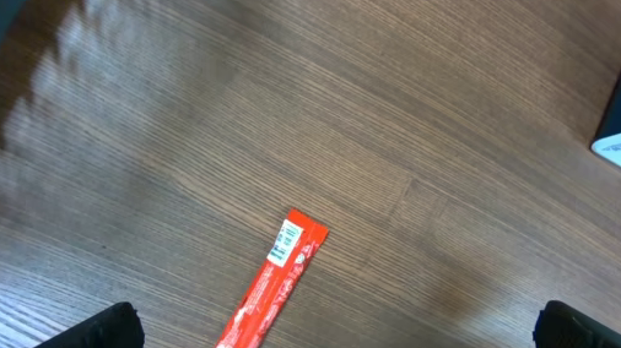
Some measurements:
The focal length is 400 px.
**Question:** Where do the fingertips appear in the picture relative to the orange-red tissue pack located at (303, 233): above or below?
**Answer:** below

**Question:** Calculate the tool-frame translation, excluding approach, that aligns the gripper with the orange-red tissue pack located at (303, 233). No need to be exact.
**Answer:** 3 cm to the left / 10 cm down

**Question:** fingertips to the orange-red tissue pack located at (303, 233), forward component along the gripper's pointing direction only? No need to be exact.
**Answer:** 19 cm

